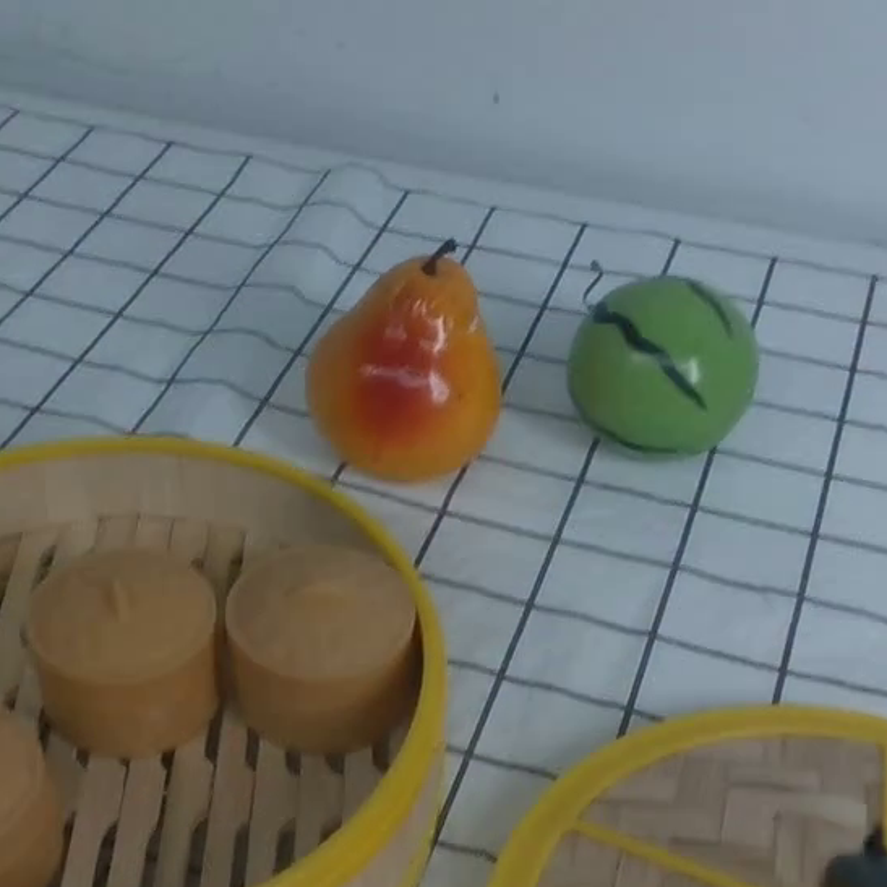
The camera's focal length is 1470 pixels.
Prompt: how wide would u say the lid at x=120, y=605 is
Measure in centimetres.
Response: 6.0 cm

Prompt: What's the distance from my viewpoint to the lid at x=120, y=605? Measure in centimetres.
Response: 47.5 cm

